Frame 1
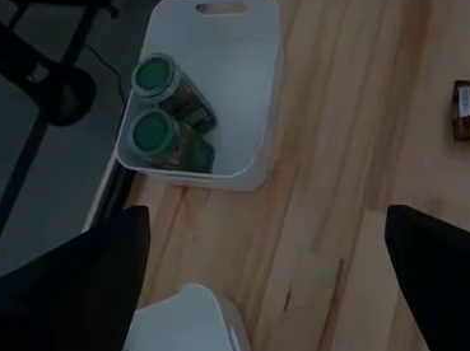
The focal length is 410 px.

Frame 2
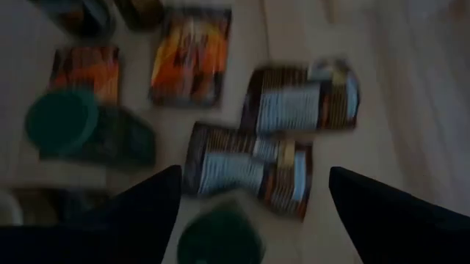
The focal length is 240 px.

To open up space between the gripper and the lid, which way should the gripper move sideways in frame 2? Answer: right
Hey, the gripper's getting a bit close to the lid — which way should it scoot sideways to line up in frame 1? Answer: left
